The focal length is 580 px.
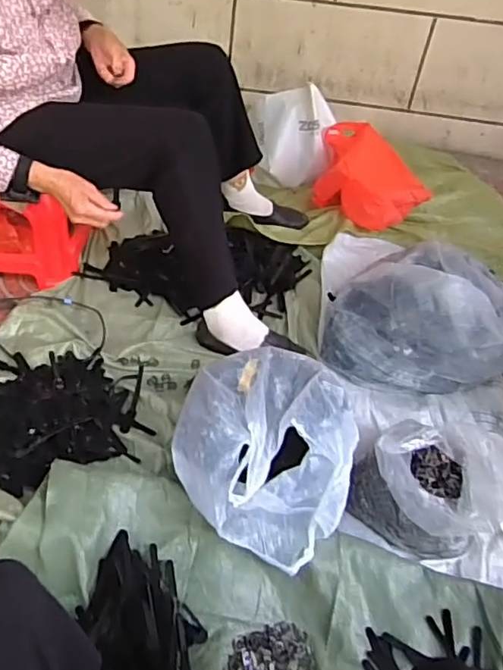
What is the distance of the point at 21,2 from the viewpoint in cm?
87.3

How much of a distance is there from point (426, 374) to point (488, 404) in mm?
143

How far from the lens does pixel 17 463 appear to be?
95.4 centimetres

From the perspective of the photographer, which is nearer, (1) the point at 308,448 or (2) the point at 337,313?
(1) the point at 308,448

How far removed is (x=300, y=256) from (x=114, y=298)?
0.46 metres

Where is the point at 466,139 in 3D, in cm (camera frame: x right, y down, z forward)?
(65.2, -59.9, 174.5)

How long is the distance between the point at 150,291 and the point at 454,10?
1.13m

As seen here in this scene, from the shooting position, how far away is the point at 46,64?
3.132 feet

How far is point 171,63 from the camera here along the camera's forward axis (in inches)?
46.61

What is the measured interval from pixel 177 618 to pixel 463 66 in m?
1.56

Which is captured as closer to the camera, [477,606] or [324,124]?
[477,606]

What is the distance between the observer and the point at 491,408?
46.17 inches

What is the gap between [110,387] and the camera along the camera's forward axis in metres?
1.09

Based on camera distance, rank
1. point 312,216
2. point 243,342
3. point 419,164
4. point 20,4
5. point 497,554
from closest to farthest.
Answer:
1. point 20,4
2. point 497,554
3. point 243,342
4. point 312,216
5. point 419,164

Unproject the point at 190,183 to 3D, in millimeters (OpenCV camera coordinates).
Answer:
(-119, -295, 1096)

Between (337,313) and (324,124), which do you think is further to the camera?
(324,124)

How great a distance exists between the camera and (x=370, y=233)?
1.49 m

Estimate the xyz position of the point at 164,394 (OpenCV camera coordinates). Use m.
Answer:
(-0.164, 0.107, 1.098)

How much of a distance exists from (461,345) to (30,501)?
0.78 meters

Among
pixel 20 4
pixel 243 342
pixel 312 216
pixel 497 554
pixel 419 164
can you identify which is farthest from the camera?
pixel 419 164

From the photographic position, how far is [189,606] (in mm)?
877

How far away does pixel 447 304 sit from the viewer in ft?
3.60

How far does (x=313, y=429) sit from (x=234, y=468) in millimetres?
130
